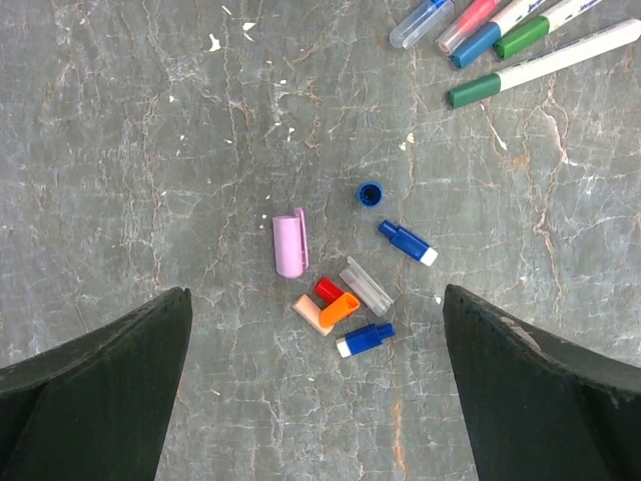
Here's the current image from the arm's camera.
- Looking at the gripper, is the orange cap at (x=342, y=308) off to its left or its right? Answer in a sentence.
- Relative to my fingers, the orange cap at (x=342, y=308) is on my right.
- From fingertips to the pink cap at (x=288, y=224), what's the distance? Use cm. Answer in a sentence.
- From the fingertips, the distance to the pink cap at (x=288, y=224) comes to 13.3 cm.
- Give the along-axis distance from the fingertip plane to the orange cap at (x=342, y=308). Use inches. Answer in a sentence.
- The remaining forward travel before the fingers are even with the orange cap at (x=342, y=308) is 2.6 in.
